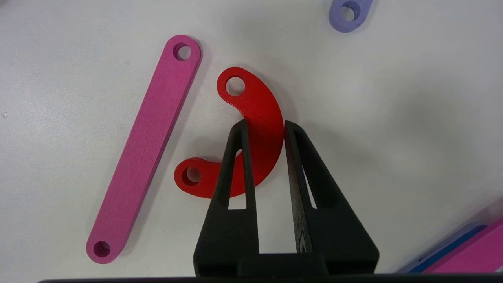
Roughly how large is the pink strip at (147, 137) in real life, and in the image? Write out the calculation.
Actual size ≈ 12.7 cm
Edge pixels: (96, 262), (189, 37)
Apparent size = sqrt((189 - 96)^2 + (262 - 37)^2) = 243 px
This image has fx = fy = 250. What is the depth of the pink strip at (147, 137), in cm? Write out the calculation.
Depth = focal length * actual size / apparent size = 250 * 12.7 / 243 = 13.1 cm
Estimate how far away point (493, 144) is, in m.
0.14
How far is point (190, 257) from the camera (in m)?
0.14
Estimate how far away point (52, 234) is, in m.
0.14
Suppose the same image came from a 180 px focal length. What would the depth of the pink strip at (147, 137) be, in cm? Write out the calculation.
Depth = focal length * actual size / apparent size = 180 * 12.7 / 243 = 9.4 cm
